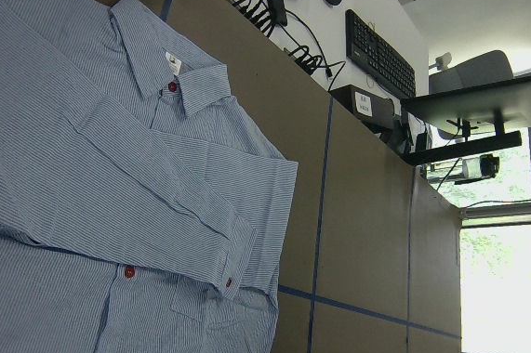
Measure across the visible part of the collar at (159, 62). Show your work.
Real size ≈ 15.2 cm
Edges: (118, 31), (212, 102)
Size in the image = √((212 - 118)² + (102 - 31)²) = 118 px
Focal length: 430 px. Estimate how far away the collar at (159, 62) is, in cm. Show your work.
Depth = focal length · real size / size in the image = 430 · 15.2 / 118 = 55.4 cm
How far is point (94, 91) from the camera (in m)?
0.478
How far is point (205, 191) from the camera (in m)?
0.580
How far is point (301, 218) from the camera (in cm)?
74.9
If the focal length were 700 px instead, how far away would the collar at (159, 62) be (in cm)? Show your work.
Depth = focal length · real size / size in the image = 700 · 15.2 / 118 = 90.2 cm
